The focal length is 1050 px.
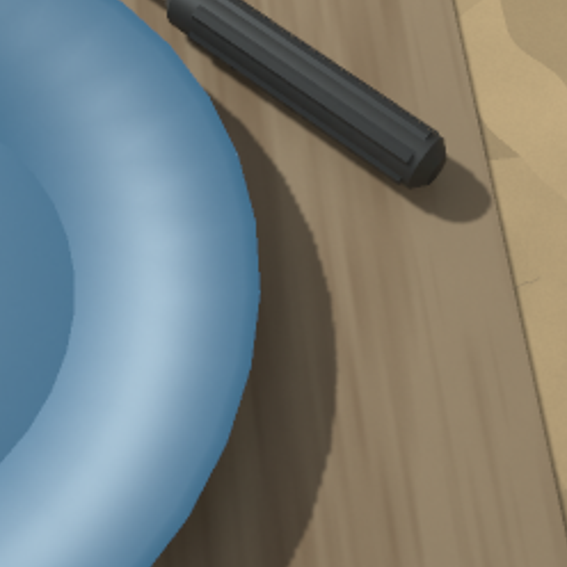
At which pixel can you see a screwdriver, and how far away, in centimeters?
(261,51), 23.5 centimeters

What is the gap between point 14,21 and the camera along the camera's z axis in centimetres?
23.9

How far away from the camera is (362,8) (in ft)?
0.842

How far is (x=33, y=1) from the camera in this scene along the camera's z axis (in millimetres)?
239

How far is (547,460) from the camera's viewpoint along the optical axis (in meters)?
0.212

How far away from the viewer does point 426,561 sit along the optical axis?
204mm

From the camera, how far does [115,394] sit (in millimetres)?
206

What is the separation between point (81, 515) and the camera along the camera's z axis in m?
0.195

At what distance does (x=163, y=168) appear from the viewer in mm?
224
